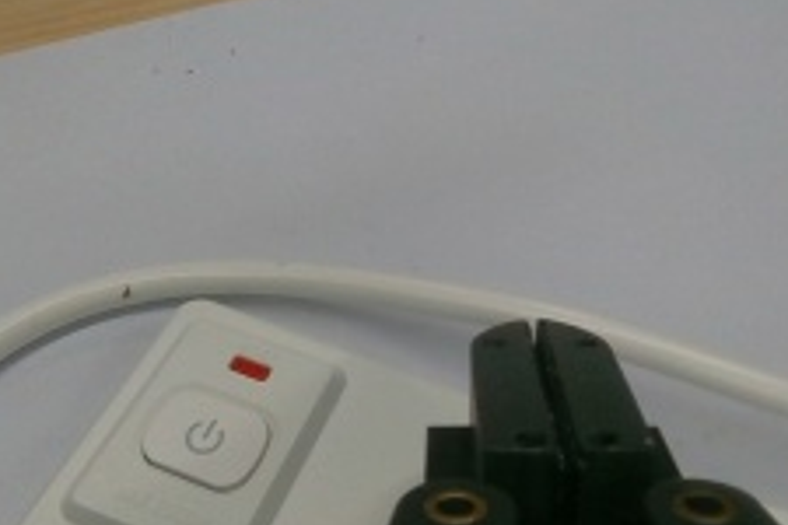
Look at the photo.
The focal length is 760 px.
Would a 0.3 inches gap between the fingers be wide enough for the power button? -> no
Judging by the image, which way, down or up, should the power strip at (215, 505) go to reach the red indicator? -> up
If the camera stays put, does the power button need to go right or left to end up horizontally centred? -> right
